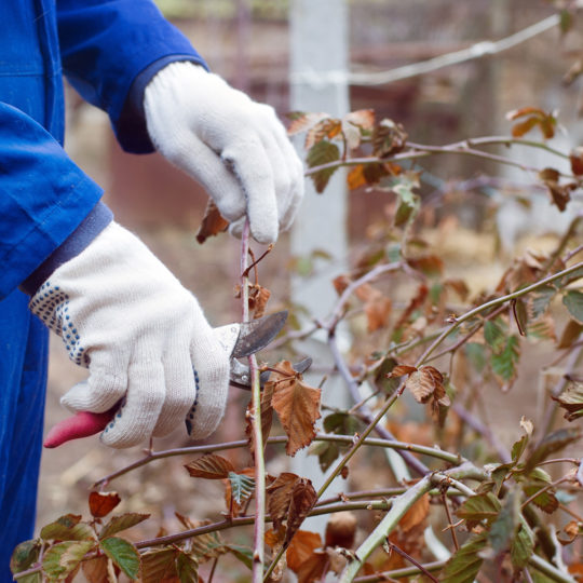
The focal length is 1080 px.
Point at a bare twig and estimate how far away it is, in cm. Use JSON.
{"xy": [254, 423], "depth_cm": 75.2}
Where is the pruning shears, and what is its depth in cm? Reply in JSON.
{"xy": [240, 375], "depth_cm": 86.2}
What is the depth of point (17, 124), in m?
0.83
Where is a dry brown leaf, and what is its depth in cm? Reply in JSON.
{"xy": [295, 406], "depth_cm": 76.6}
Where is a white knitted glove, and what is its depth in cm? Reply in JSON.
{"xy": [134, 341], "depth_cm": 82.2}
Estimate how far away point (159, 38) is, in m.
1.04
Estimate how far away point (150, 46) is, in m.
1.04
